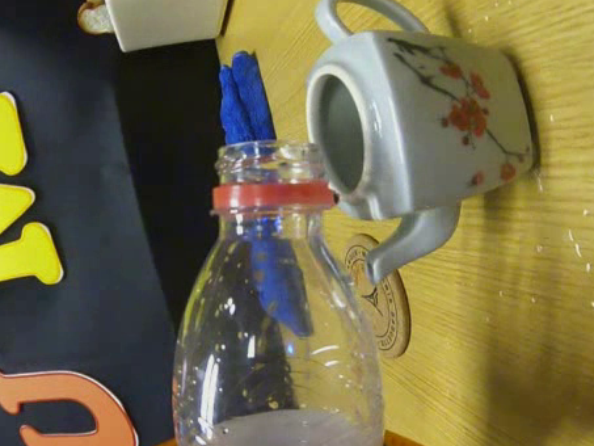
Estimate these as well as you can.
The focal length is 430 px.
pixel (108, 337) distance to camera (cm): 58.0
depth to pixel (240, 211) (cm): 9.6
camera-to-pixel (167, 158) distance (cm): 58.0
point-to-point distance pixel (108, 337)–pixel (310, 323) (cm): 59.7
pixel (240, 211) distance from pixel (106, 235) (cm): 53.7
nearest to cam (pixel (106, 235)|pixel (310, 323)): pixel (310, 323)
